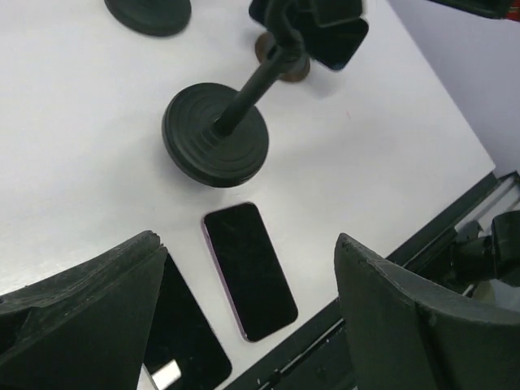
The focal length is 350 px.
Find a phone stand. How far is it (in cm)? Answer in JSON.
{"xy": [156, 18], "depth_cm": 44.4}
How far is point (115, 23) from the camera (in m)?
0.432
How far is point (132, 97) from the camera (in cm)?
40.8
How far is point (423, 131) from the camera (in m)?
0.636
